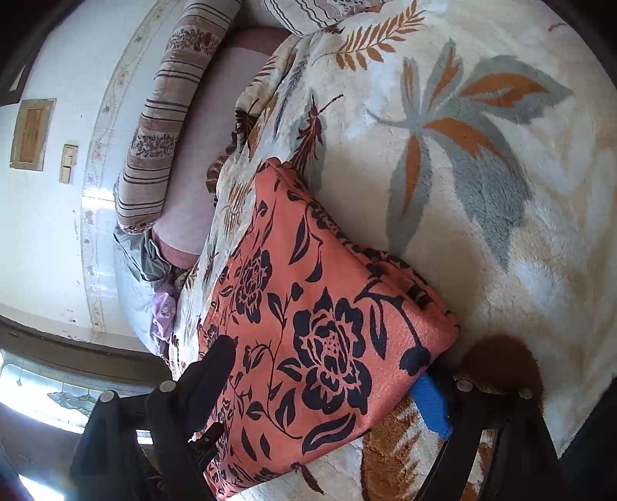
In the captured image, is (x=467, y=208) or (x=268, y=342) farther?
(x=268, y=342)

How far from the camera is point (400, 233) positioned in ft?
0.396

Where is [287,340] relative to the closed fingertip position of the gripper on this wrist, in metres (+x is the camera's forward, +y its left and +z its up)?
(0.025, 0.018, -0.010)

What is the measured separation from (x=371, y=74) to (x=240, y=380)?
1.061ft

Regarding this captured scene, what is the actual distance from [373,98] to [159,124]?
19.82 inches

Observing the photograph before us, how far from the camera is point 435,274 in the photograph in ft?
0.326

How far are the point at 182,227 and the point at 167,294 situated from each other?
0.236 meters

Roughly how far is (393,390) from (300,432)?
0.247ft

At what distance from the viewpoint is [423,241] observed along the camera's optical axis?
108 mm

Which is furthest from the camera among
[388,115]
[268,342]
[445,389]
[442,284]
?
[268,342]

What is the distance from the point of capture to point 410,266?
112mm

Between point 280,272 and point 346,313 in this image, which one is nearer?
point 346,313

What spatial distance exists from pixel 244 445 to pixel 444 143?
0.862 feet

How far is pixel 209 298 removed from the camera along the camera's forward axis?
448 mm

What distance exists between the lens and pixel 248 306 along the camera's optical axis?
208 mm

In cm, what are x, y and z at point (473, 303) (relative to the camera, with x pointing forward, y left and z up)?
(8.2, -6.7, -1.3)

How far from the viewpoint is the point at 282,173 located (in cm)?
19.3

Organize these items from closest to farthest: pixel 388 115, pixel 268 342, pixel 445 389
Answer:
1. pixel 445 389
2. pixel 388 115
3. pixel 268 342

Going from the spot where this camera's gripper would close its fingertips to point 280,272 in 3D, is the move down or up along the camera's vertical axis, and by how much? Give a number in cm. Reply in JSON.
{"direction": "up", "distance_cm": 3.6}

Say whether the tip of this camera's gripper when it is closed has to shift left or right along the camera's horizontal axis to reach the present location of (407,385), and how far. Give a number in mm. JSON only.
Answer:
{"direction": "right", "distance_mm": 37}

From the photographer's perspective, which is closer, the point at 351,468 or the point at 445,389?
the point at 445,389

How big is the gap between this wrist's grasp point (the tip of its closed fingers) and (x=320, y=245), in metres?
0.051

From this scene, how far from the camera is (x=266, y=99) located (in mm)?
416

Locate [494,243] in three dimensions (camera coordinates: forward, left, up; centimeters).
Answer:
(7.5, -7.4, 1.1)

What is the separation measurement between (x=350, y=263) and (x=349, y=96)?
182 mm

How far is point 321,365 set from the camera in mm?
128

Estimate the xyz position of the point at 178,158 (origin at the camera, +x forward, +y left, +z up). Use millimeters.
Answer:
(509, 359, 304)
